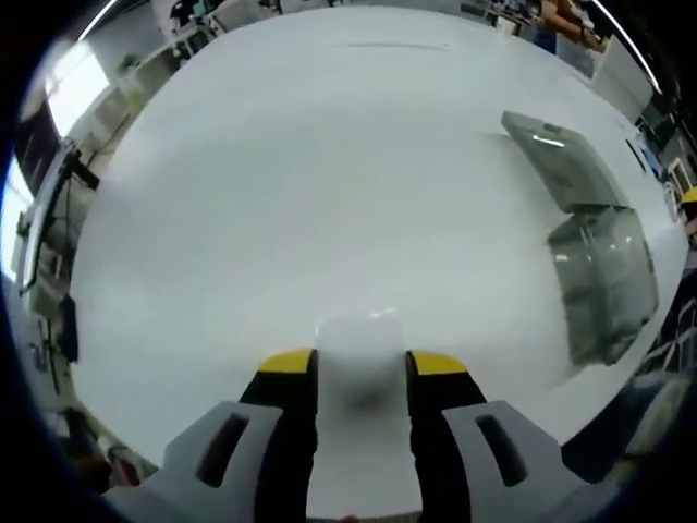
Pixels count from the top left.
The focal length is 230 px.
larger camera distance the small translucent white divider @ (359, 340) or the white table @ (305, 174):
the white table
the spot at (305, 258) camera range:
14.5 centimeters
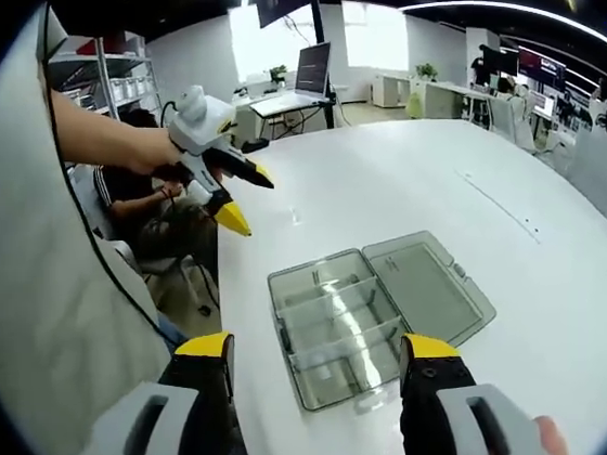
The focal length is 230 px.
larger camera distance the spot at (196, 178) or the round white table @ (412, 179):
the round white table @ (412, 179)
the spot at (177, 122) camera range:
23.0 centimeters
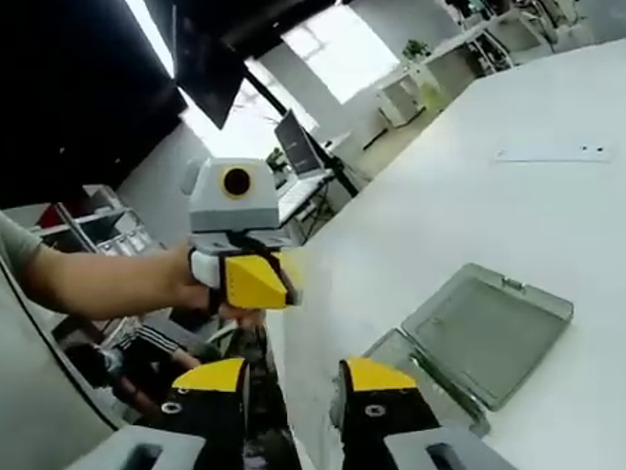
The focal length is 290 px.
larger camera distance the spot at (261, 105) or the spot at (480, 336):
the spot at (261, 105)
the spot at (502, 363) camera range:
20.9 centimeters
